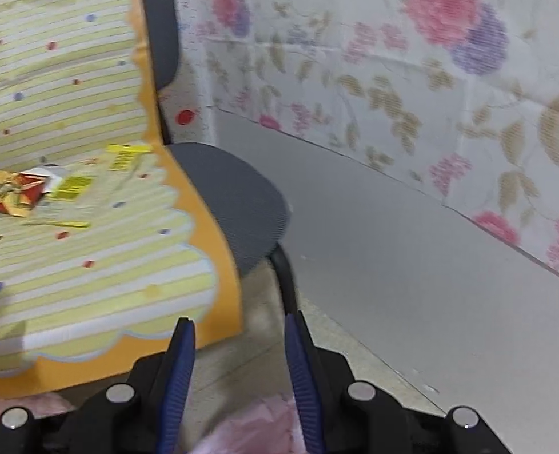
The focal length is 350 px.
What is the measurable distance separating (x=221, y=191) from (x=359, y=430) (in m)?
0.334

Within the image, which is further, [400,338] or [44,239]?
[400,338]

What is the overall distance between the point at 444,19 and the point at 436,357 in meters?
0.550

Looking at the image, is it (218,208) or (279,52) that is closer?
(218,208)

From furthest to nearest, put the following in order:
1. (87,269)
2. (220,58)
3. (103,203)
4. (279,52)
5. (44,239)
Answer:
(220,58), (279,52), (103,203), (44,239), (87,269)

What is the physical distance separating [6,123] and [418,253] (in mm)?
699

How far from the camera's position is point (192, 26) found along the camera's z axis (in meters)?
0.761

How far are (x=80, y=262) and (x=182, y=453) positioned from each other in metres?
0.480

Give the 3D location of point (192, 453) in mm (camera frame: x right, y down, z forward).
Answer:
(-87, 240, 311)

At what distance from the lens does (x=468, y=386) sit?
1.729ft

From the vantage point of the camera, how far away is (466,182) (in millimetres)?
429

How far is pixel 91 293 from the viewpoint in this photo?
0.259m

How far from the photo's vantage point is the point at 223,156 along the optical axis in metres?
0.466

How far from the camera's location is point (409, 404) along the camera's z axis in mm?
628

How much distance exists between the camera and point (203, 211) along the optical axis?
34.5 cm

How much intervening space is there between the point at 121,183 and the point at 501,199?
0.500 metres

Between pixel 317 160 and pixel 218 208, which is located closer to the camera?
pixel 218 208

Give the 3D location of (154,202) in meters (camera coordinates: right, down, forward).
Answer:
(-0.138, -0.028, 0.375)

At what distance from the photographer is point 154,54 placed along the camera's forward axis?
0.502 meters

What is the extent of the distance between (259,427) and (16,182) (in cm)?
46.9

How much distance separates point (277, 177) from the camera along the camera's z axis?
787mm

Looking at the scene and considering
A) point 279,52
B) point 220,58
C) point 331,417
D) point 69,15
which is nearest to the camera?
point 331,417

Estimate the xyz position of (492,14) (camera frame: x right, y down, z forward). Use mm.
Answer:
(256, -246, 299)
